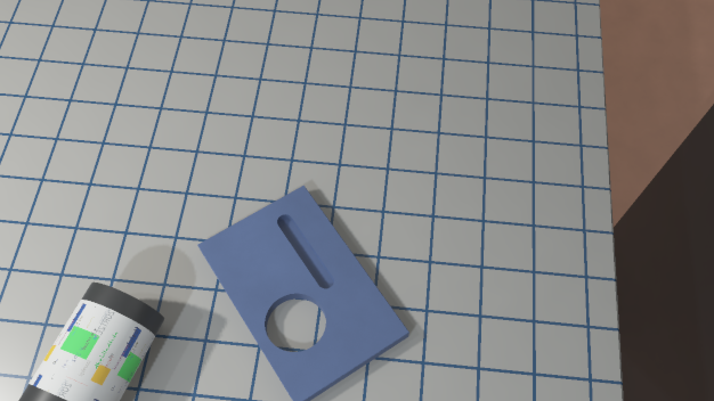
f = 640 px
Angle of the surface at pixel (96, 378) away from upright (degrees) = 49
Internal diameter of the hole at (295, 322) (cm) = 5
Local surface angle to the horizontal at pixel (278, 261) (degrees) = 0
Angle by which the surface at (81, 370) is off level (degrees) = 19
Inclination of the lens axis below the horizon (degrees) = 61
